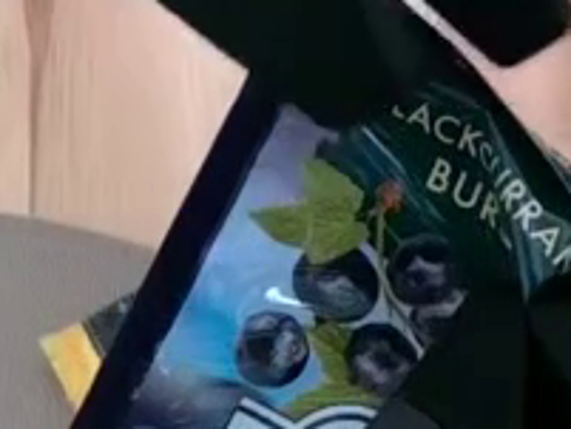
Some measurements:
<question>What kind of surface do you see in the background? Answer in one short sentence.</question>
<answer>There is a pale wooden surface with a grey, curved-edged area on the left.</answer>
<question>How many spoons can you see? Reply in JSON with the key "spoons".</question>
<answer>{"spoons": 0}</answer>
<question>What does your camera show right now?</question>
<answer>A dark packet printed with dark berries and green leaves fills much of the view, with black gripper parts at the edges and a small yellow and black item partly hidden behind the packet.</answer>
<question>Looking at this photo, what's the depth of the dark navy tea packet at (347,291) (cm)? Reply in plain English.</question>
<answer>11.1 centimeters, roughly.</answer>
